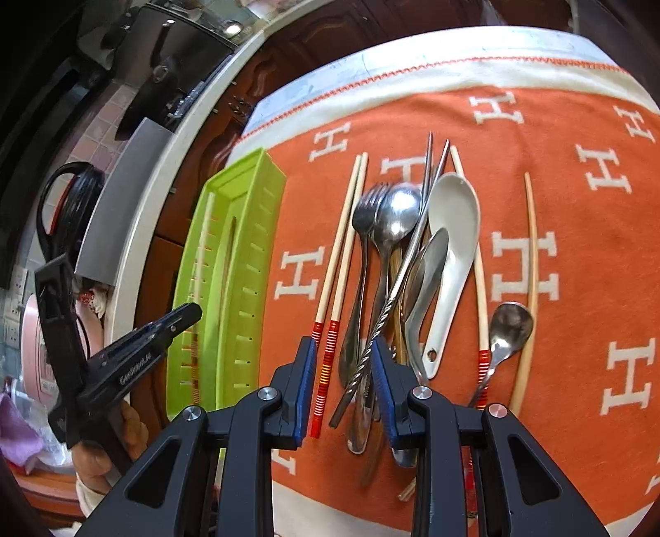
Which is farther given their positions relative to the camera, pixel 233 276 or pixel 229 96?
pixel 229 96

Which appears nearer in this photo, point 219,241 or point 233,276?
point 233,276

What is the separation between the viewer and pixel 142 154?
1.120 ft

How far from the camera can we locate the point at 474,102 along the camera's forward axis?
0.163 m

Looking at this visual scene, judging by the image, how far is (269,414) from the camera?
7.0 cm

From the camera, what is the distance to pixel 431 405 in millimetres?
70

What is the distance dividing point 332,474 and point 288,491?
0.184 ft

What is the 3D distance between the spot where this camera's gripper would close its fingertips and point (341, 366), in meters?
0.045

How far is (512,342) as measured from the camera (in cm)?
11.3

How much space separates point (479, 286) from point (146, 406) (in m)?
0.510

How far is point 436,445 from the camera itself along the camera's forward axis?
0.054 m

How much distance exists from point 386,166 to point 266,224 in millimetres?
124

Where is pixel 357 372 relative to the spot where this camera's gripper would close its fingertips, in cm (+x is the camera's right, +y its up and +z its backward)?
(0.9, -2.2, -3.1)

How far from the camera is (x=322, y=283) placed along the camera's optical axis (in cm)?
19.8

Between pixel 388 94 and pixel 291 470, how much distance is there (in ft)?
1.247

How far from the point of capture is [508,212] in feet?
0.448

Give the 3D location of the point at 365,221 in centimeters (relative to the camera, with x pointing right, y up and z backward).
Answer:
(1.7, 4.4, -17.3)

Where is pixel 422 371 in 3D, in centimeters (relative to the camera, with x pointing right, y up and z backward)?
(4.8, -5.1, -13.7)

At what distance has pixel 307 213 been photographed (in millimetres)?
228

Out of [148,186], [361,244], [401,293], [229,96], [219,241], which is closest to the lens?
[401,293]

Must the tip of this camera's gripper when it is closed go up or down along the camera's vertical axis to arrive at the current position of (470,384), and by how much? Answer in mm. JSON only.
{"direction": "down", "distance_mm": 22}

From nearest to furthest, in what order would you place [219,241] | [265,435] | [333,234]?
[265,435] < [333,234] < [219,241]

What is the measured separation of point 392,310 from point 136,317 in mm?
416

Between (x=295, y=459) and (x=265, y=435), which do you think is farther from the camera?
(x=295, y=459)

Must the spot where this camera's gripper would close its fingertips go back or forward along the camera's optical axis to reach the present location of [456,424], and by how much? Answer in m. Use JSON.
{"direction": "back", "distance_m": 0.069}

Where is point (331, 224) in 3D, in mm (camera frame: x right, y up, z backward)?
(-8, 50, -210)

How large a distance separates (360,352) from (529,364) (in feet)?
0.356
